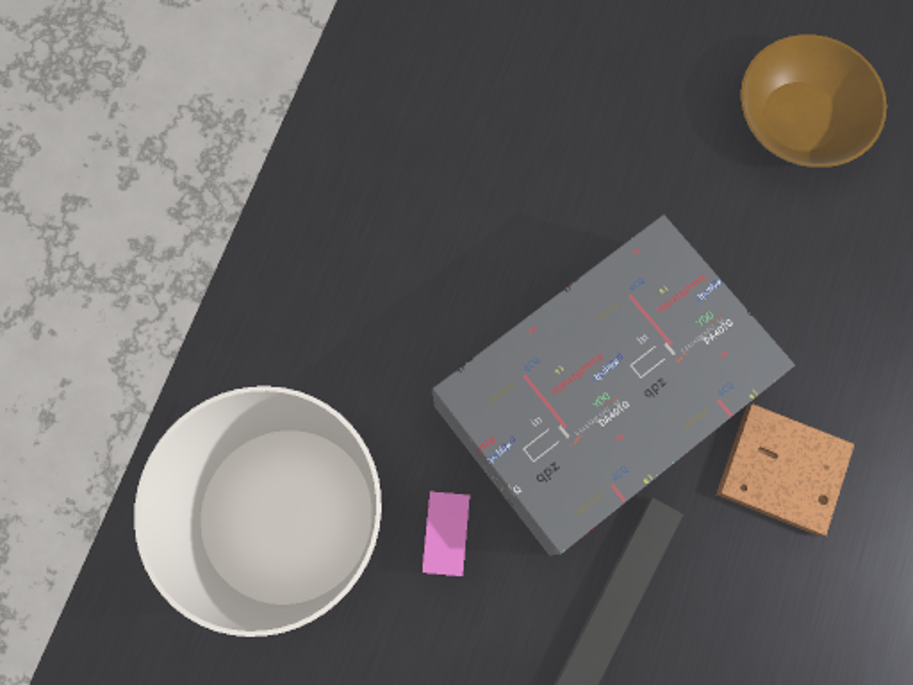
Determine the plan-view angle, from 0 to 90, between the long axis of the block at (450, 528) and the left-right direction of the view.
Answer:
About 85°
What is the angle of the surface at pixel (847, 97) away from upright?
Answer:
About 50°
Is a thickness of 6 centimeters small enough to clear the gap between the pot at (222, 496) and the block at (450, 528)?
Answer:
No
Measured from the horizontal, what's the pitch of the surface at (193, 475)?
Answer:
About 83°
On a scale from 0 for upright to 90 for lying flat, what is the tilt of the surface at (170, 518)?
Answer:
About 7°
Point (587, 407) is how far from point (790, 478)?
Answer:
About 21 centimeters
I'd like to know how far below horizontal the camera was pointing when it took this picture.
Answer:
About 77°
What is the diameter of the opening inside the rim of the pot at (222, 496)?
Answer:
About 18 centimeters
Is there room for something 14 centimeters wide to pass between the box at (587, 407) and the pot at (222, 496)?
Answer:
No
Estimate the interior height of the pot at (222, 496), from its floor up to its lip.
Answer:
About 12 centimeters
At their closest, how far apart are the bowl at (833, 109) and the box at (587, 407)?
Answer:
About 14 centimeters
